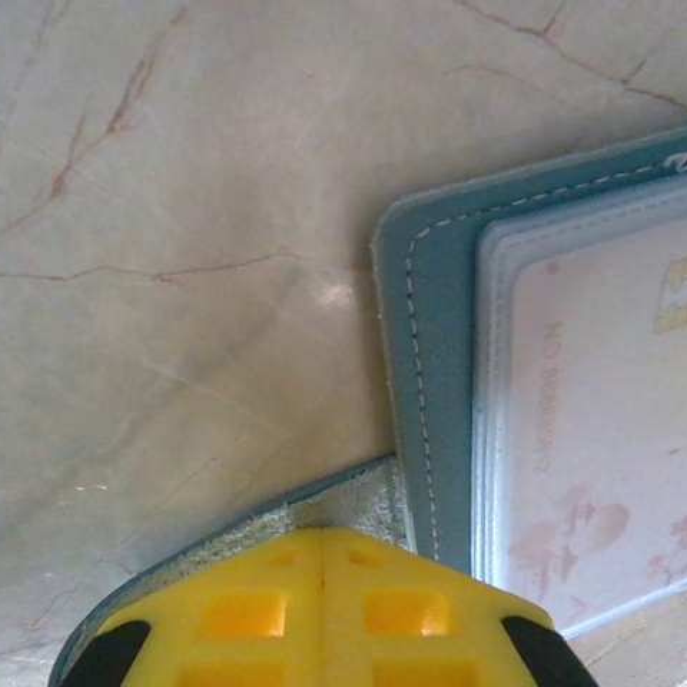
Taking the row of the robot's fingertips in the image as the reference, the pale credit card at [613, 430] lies above it.
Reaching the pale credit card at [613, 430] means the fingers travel 45 mm right, 22 mm up and 5 mm forward.
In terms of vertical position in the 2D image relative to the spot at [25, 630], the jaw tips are further up.
